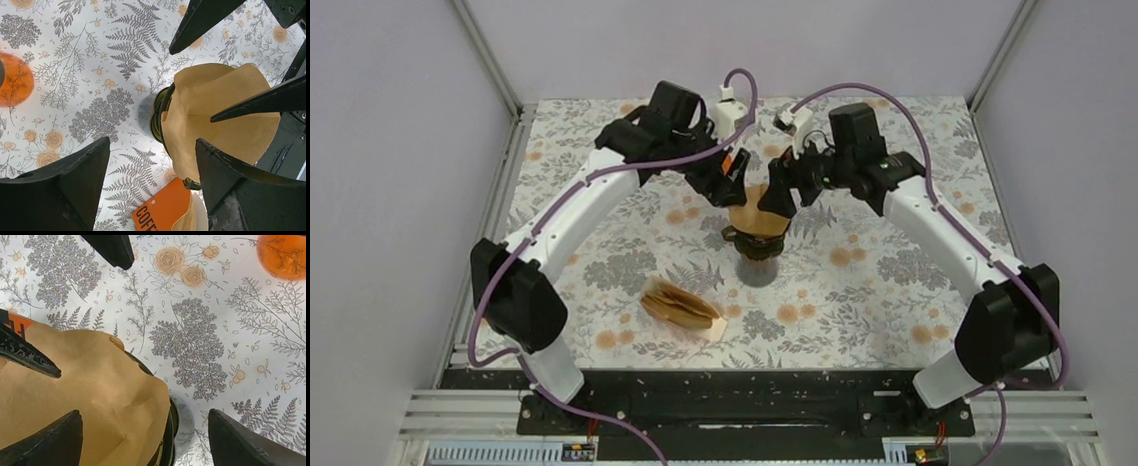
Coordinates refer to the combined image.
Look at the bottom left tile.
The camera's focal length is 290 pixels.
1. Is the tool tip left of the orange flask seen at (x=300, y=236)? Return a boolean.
true
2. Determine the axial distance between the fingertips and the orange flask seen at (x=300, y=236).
0.203 metres from the fingertips.
